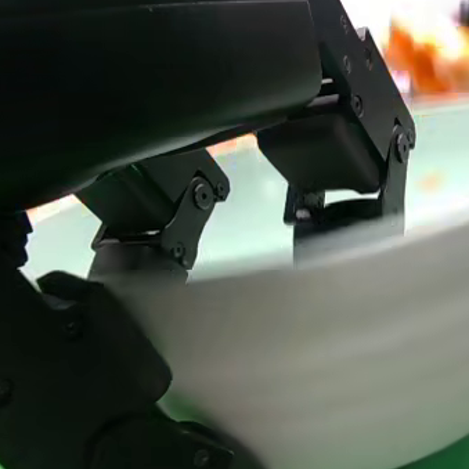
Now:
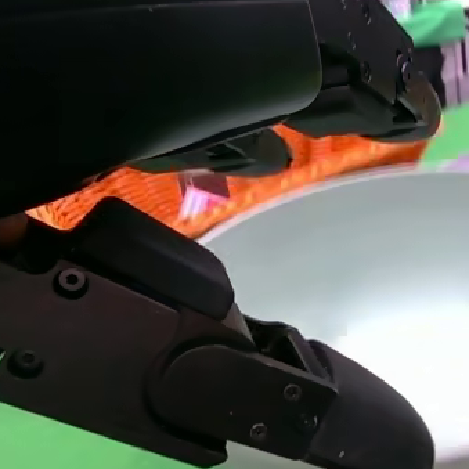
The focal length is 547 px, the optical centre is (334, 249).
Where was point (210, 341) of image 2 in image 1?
on the gripper
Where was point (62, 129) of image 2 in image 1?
on the gripper
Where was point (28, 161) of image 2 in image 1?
on the gripper
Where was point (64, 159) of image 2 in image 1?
on the gripper
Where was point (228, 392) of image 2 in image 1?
on the gripper
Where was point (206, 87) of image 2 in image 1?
on the gripper
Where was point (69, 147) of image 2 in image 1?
on the gripper
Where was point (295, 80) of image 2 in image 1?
on the gripper
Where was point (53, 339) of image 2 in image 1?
on the gripper
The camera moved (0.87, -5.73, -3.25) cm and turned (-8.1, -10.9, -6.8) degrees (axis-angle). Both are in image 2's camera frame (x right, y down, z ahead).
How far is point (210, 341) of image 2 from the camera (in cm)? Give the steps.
Same point in image 1: it moves with the camera, so can't triangulate
Depth ~ 10.2 cm
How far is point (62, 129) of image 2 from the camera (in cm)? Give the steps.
Same point in image 1: it moves with the camera, so can't triangulate
Depth ~ 6.8 cm
